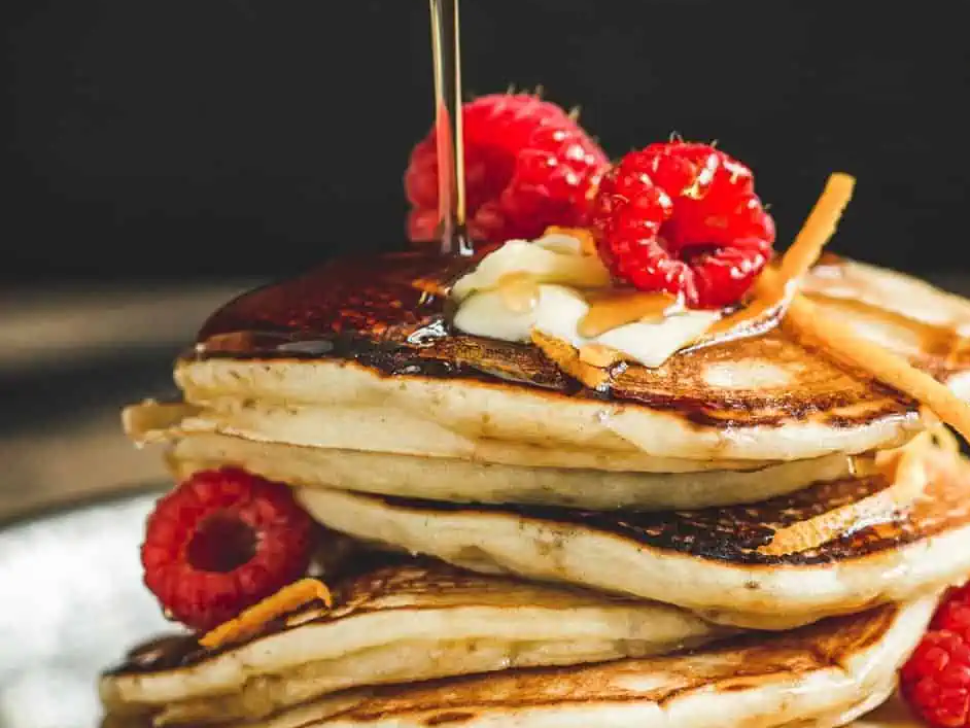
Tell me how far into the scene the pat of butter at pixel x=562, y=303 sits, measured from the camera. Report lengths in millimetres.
384 millimetres
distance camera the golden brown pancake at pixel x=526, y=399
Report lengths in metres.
0.372 metres
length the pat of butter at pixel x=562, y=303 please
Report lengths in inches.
1.1 inches
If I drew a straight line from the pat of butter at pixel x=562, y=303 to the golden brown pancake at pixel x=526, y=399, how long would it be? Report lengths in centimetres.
1.7 centimetres
